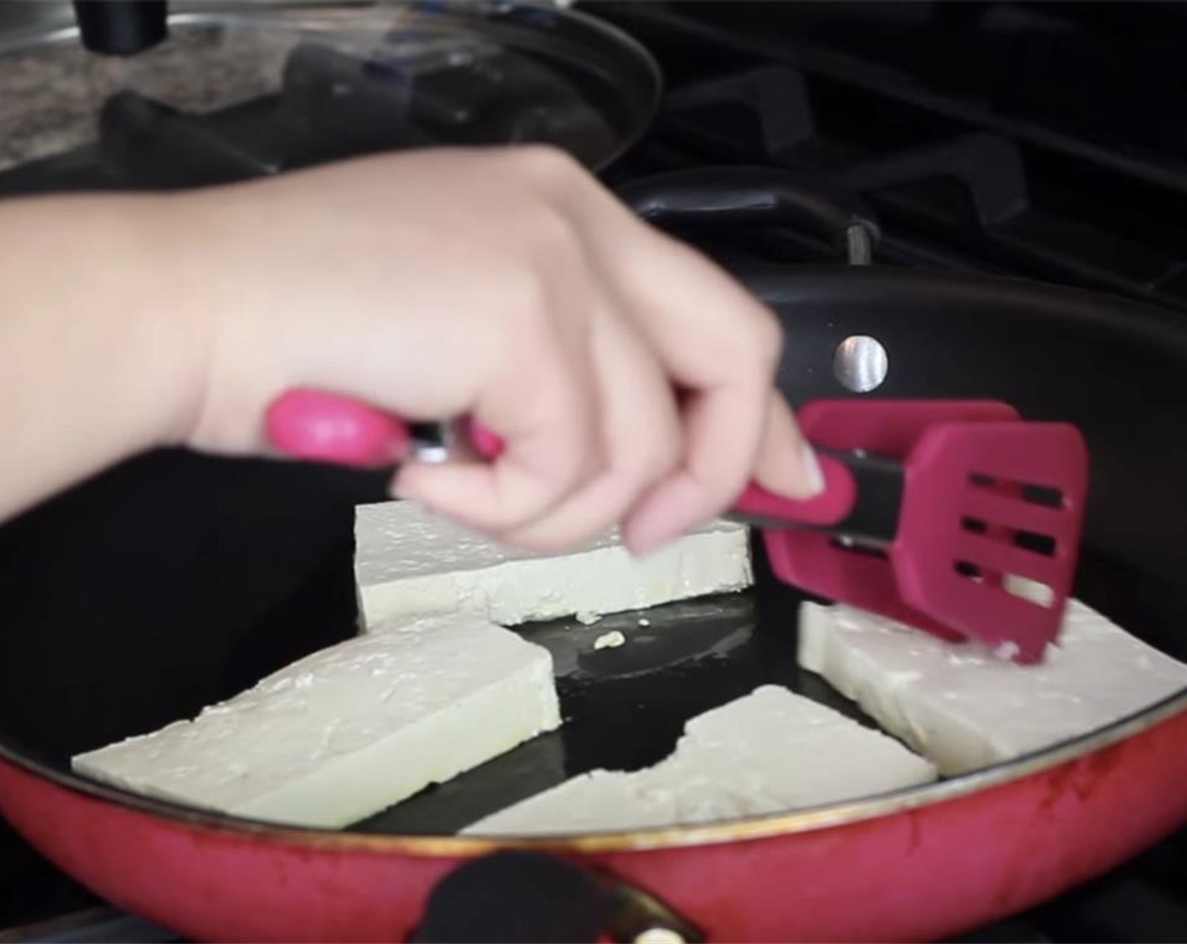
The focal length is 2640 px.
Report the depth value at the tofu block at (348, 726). 58.3 cm.
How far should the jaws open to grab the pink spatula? 4.3 cm
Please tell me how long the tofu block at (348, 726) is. Around 10.7 cm, longest side.
